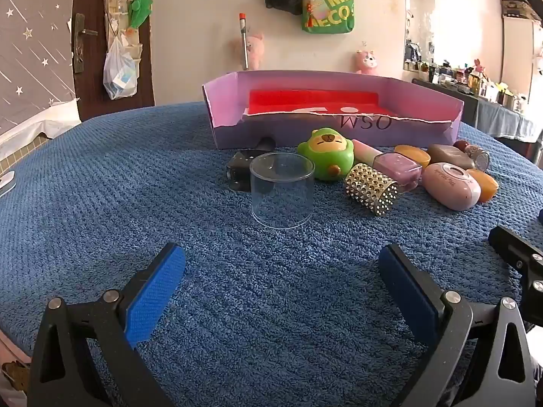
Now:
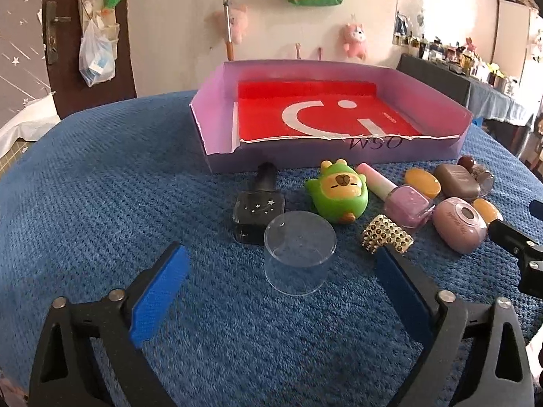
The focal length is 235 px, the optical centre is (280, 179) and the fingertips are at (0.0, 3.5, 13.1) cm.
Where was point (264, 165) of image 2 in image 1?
[263, 138]
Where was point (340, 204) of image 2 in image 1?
[325, 156]
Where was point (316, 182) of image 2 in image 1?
[306, 143]
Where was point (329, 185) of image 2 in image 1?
[315, 142]
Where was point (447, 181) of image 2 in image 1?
[439, 156]
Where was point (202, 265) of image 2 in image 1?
[196, 204]
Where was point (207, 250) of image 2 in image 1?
[203, 194]
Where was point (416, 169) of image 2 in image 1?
[407, 146]
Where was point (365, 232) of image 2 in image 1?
[348, 176]
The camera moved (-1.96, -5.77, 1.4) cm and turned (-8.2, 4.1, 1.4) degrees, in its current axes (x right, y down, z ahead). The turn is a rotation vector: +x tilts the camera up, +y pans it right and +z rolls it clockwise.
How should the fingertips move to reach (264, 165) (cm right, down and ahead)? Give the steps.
Match in image 1: (263, 138)
Lens distortion: small
With the camera's turn undone = (263, 138) rotated by (8.2, -4.1, -1.4) degrees = (244, 102)
Parallax in y = 102 - 165 = -63 px
Pixels from centre = 102 - 179 = -77 px
Depth = (focal length * move down - pixels from centre * move ahead) / parallax = (235 * (-5.77) - (-77) * 1.4) / (-63) = (-1355.95 - (-107.8)) / (-63) = -1248.15 / (-63) = 19.8 cm
Right of the camera = (x - centre x) * depth / focal length = (264 - 280) * 19.8 / 235 = -1.3 cm
Down from the camera = (y - centre y) * depth / focal length = (165 - 179) * 19.8 / 235 = -1.2 cm
Offset = (right, down, depth) - fingertips = (-1.3, -1.2, 19.8) - (0.0, 3.5, 13.1) = (-1.3, -4.7, 6.7) cm
Is that point where the fingertips would close? no
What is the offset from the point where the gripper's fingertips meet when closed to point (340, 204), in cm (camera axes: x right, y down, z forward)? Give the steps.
Match in image 1: (325, 156)
Lens distortion: small
With the camera's turn undone = (325, 156) rotated by (8.2, -4.1, -1.4) degrees = (308, 121)
Parallax in y = 121 - 204 = -83 px
Pixels from centre = 121 - 179 = -58 px
Depth = (focal length * move down - pixels from centre * move ahead) / parallax = (235 * (-5.77) - (-58) * 1.4) / (-83) = (-1355.95 - (-81.2)) / (-83) = -1274.75 / (-83) = 15.4 cm
Right of the camera = (x - centre x) * depth / focal length = (340 - 280) * 15.4 / 235 = 3.9 cm
Down from the camera = (y - centre y) * depth / focal length = (204 - 179) * 15.4 / 235 = 1.6 cm
Offset = (right, down, depth) - fingertips = (3.9, 1.6, 15.4) - (0.0, 3.5, 13.1) = (3.9, -1.9, 2.3) cm
Is that point where the fingertips would close? no
